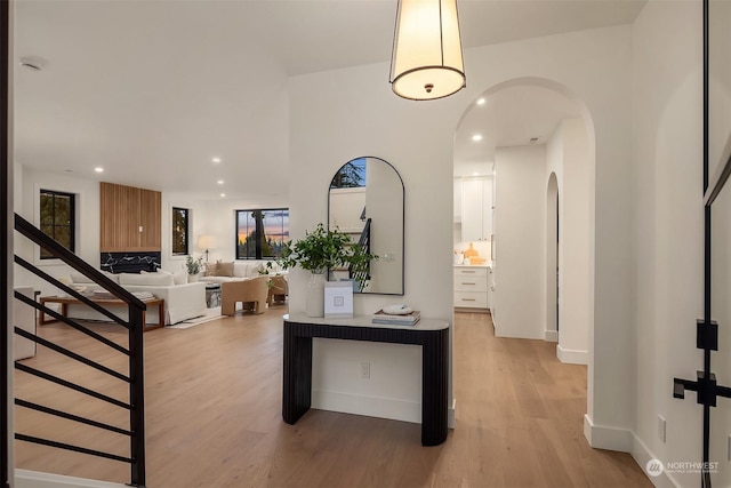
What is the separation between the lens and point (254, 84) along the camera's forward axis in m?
3.19

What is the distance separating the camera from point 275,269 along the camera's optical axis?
33.2 feet

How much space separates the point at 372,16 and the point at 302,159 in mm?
1164

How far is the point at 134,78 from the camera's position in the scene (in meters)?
3.01

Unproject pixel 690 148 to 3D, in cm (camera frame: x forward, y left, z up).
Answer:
(173, -149, 44)

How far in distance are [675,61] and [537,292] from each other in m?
3.66

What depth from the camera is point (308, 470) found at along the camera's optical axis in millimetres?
2141

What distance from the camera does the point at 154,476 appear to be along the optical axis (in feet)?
6.83

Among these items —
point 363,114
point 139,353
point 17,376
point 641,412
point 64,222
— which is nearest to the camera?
point 139,353

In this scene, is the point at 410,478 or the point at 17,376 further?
the point at 17,376

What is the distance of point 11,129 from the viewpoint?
611mm

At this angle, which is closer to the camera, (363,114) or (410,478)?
(410,478)

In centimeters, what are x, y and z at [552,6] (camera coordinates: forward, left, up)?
(215, -106, 135)

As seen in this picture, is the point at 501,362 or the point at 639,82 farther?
the point at 501,362

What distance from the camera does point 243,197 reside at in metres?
10.7

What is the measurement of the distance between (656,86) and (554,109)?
181cm

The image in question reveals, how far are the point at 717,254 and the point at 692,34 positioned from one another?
3.30ft

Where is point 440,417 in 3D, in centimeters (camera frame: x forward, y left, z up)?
(241, -48, -111)

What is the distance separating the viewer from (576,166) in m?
4.05

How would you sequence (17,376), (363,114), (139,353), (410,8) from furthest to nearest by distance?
(17,376), (363,114), (139,353), (410,8)

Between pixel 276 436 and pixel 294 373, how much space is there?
1.34 ft

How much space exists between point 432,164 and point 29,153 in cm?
611

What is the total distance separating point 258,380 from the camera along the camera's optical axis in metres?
3.60
